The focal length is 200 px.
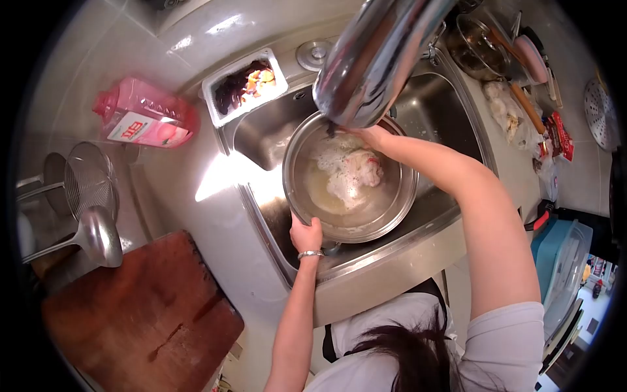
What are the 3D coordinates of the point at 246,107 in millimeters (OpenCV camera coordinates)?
(-134, -160, 313)

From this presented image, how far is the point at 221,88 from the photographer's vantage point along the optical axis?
1.026 ft

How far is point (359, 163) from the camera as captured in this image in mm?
561

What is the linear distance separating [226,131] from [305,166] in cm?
24.0

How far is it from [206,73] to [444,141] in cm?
67.0

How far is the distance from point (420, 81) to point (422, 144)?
30.3 cm

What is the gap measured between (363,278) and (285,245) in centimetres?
19.1

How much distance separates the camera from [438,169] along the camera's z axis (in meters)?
0.240

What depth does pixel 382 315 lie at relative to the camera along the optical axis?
368mm

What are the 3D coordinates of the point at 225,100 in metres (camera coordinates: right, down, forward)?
(-0.181, -0.183, 0.316)

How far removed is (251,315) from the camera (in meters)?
0.389

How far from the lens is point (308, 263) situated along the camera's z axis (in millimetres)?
379

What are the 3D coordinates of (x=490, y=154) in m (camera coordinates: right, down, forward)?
(0.440, -0.112, 0.374)

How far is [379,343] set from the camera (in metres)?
0.161

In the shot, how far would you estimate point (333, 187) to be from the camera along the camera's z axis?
0.565 metres

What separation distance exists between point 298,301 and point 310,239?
12.5 centimetres

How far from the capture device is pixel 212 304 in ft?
1.076
